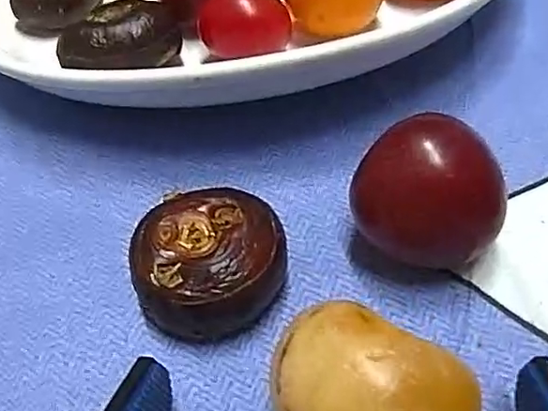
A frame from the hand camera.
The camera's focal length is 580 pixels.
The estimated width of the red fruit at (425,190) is 1.5 inches.
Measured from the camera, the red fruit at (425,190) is 5.1 inches away.
